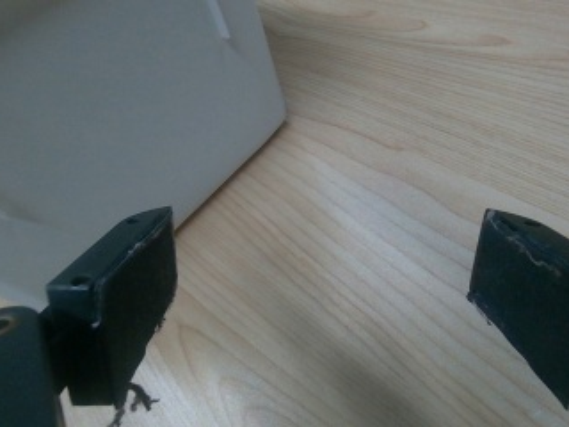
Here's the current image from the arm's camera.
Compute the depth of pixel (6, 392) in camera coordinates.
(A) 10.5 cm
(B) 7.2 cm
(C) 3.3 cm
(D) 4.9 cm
(D) 4.9 cm
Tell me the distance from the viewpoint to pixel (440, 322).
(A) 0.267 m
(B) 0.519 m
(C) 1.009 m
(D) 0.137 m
(D) 0.137 m
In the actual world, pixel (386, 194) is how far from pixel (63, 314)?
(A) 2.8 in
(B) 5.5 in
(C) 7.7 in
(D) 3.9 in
(B) 5.5 in
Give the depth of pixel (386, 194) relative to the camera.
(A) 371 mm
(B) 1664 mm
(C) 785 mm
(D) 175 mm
(D) 175 mm
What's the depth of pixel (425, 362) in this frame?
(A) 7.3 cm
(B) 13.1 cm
(B) 13.1 cm
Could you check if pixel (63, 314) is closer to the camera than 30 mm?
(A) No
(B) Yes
(A) No
